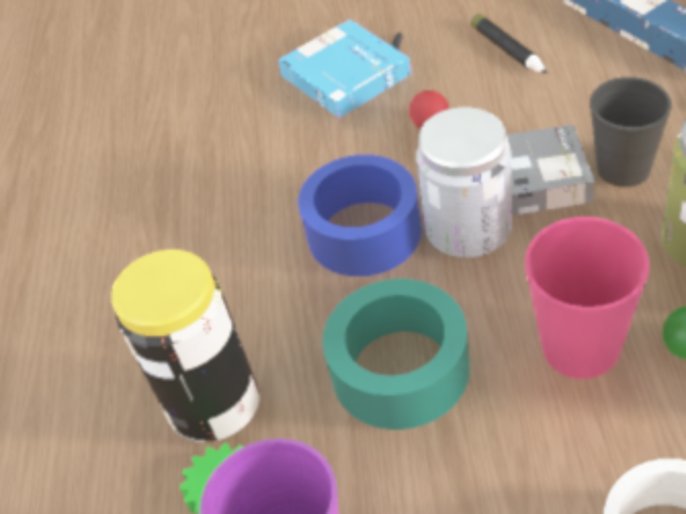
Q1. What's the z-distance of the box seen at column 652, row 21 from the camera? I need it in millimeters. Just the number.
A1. 974

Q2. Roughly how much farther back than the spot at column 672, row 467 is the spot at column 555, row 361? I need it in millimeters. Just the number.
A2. 109

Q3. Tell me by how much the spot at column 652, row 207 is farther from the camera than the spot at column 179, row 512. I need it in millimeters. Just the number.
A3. 128

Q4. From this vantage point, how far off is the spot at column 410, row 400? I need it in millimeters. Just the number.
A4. 714

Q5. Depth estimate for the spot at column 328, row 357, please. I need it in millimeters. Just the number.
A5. 738

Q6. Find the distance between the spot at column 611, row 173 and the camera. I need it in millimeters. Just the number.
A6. 866

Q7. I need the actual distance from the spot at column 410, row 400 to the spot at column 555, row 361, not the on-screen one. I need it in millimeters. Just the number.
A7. 120

